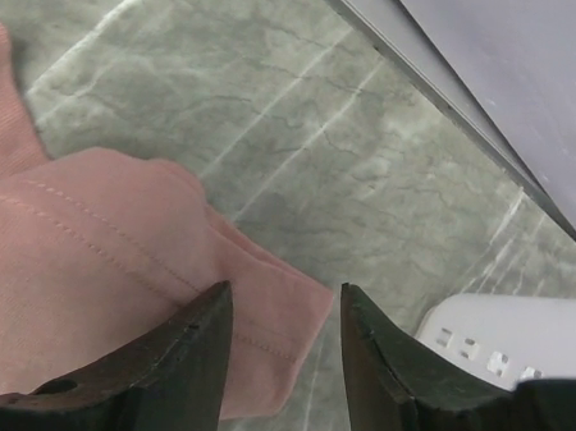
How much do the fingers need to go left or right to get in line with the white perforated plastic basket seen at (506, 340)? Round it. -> right by 7 cm
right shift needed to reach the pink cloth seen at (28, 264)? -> no
